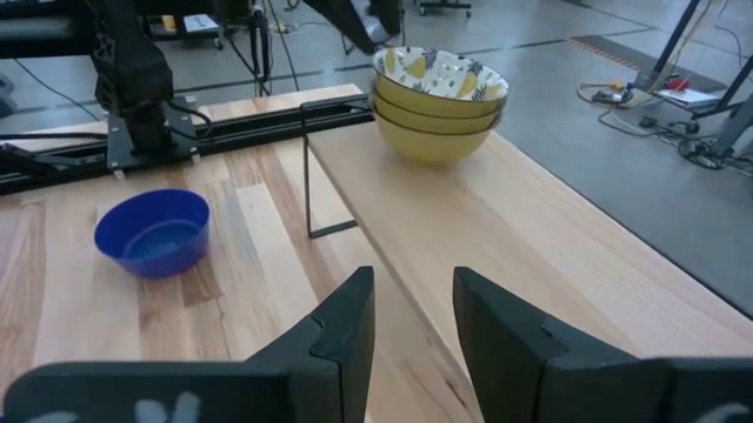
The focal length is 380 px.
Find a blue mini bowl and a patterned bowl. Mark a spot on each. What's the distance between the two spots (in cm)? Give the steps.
Blue mini bowl: pixel (153, 229), depth ≈ 47.6 cm
Patterned bowl: pixel (435, 82), depth ≈ 37.8 cm
Gap across the image ≈ 37.0 cm
Depth gap = 47.6 − 37.8 = 9.8 cm
Total distance = √(gap across the image² + depth gap²) = √(37.0² + 9.8²) = 38.3 cm
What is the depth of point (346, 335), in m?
0.067
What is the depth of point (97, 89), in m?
0.502
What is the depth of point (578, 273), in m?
0.271
